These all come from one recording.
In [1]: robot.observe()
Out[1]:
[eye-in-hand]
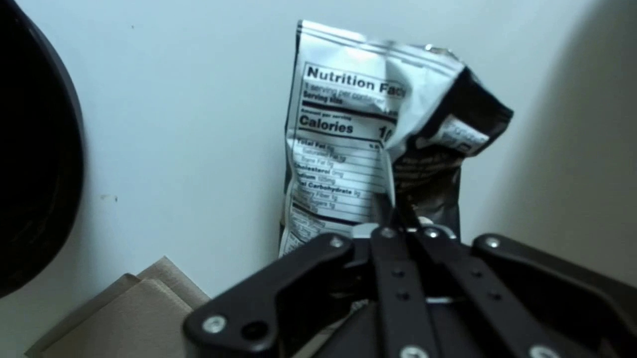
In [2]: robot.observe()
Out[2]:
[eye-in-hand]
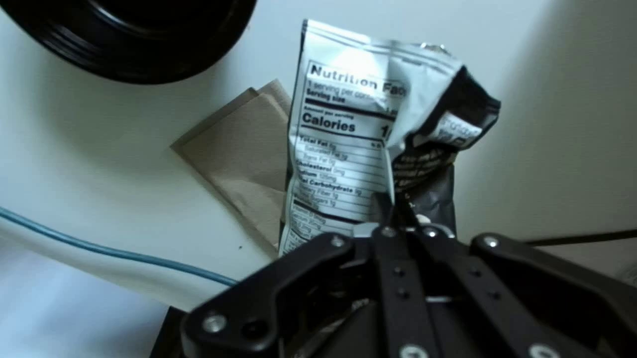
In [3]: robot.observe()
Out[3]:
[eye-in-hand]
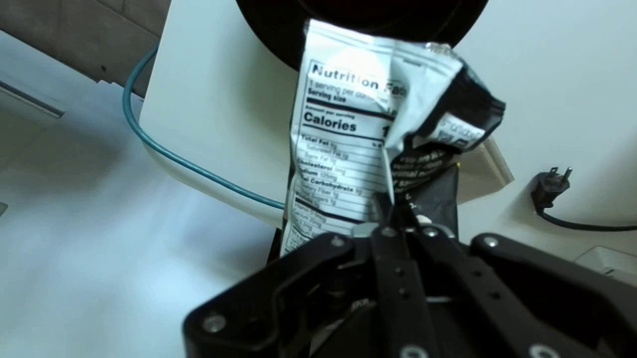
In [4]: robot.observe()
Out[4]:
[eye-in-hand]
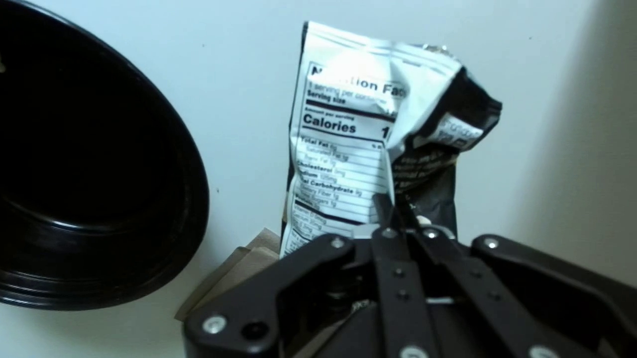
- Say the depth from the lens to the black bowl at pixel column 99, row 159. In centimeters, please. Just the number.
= 23.0
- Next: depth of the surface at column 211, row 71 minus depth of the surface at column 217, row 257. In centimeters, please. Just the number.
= -7.2
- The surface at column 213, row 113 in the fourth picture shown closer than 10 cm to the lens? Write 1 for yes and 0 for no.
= 0
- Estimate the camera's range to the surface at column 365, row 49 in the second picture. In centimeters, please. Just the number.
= 14.0
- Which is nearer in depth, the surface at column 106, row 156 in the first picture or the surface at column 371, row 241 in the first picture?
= surface at column 371, row 241 in the first picture
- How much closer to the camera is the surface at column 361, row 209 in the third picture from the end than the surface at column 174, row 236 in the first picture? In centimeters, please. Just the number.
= 5.7
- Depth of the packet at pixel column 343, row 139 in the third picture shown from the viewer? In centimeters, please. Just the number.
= 15.3
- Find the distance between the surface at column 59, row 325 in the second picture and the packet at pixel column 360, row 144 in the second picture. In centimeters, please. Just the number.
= 100.7
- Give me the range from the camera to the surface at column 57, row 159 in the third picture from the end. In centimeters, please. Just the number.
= 35.0
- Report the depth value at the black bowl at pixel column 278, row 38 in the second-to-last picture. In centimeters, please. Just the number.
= 28.2
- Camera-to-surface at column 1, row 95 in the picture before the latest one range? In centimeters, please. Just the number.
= 105.0
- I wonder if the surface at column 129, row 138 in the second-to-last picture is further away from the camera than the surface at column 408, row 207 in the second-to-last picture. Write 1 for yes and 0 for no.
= 1
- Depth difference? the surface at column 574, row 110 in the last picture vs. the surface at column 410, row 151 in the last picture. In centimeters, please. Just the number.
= 9.2
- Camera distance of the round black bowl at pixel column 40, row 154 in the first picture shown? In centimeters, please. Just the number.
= 19.7
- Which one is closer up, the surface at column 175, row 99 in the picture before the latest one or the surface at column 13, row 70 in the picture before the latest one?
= surface at column 175, row 99 in the picture before the latest one
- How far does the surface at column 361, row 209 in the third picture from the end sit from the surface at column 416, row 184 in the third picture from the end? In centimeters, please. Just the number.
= 2.6
